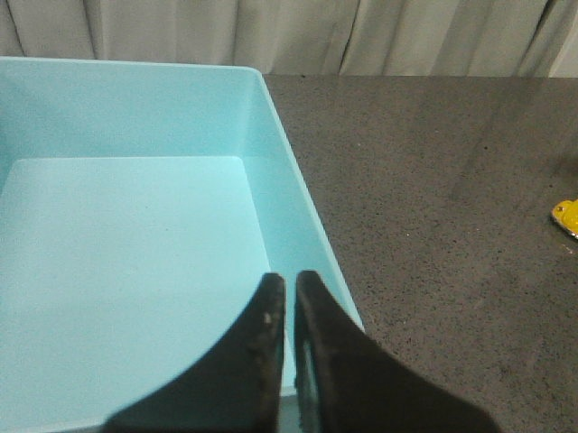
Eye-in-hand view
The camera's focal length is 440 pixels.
1. distance from camera to pixel [474, 284]? I need it in m. Roughly is fine.
0.40 m.
2. distance from camera to pixel [479, 94]? I need it in m. Roughly is fine.
0.72 m.
3. distance from camera to pixel [109, 210]? I need it in m. Roughly is fine.
0.39 m.
4. distance from camera to pixel [324, 224]? I need it in m. Roughly is fine.
0.43 m.
5. distance from camera to pixel [192, 29]? I need it in m. Roughly is fine.
0.58 m.
